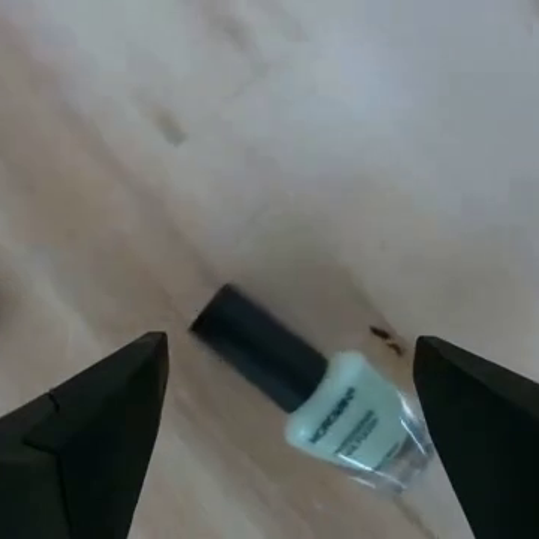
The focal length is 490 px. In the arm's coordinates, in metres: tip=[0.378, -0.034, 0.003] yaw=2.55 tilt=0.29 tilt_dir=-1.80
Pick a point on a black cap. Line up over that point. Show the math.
Black cap: at (273, 358)
Going straight down, the gripper lands at: (291, 341)
Gap right in the picture ≈ -0.004 m
Gap up in the picture ≈ -0.004 m
Picture right, in the arm's axes = (cos(yaw), sin(yaw)) = (cos(2.55), sin(2.55)) = (-0.830, 0.558)
Picture up, in the arm's axes = (-sin(yaw), cos(yaw)) = (-0.558, -0.830)
Move = gap right * picture right + gap up * picture up = -0.004 * (-0.830, 0.558) + (-0.004) * (-0.558, -0.830) = (0.006, 0.001) m
New position = tip + move = (0.378, -0.034) + (0.006, 0.001) = (0.384, -0.033) m
Distance to move = sqrt(0.006^2 + 0.001^2) = 0.006 m
Lined up before moving (within 0.02 m)? 0.006 < 0.02, so yes
